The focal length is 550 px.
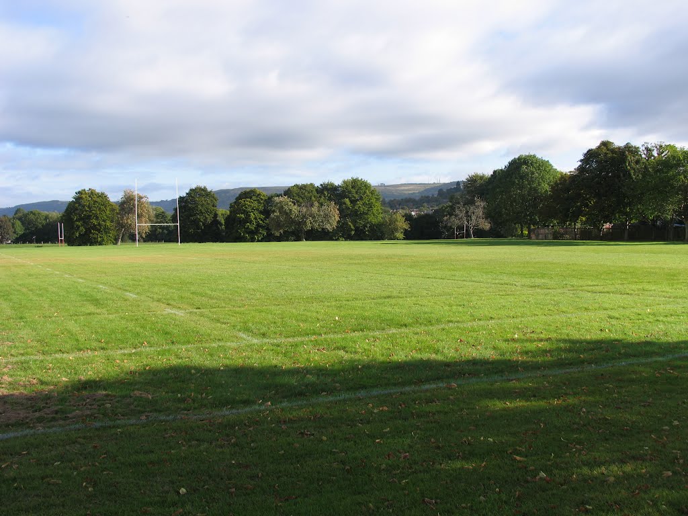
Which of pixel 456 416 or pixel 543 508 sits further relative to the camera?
pixel 456 416

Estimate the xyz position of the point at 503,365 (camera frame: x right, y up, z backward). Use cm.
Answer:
(242, -163, -829)

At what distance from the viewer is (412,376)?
7730 millimetres

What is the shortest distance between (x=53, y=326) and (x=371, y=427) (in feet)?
29.6

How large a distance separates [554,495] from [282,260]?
32.9m

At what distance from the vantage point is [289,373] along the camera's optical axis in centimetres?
798

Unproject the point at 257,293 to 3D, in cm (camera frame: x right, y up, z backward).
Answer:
(-275, -114, -1739)

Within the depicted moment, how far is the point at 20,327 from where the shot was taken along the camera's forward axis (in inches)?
465

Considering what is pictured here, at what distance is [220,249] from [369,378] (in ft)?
185

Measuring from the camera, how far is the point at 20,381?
770 cm

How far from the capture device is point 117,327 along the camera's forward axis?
11695 millimetres

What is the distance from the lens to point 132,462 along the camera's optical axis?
4.86 m

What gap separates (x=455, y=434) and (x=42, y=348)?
309 inches

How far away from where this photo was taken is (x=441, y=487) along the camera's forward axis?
4242 millimetres

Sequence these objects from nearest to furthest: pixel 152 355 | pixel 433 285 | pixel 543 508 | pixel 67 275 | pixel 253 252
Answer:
pixel 543 508 → pixel 152 355 → pixel 433 285 → pixel 67 275 → pixel 253 252

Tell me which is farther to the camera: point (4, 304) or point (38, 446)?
point (4, 304)

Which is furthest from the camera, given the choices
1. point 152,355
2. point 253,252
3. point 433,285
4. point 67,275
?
point 253,252

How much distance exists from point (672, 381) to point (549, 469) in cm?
366

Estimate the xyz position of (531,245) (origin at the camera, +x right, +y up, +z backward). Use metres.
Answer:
(20.67, 1.37, -60.31)

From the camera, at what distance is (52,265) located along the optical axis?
112 ft

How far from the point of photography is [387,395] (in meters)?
6.89

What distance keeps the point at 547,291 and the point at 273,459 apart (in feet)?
46.5

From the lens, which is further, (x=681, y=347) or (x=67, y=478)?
(x=681, y=347)
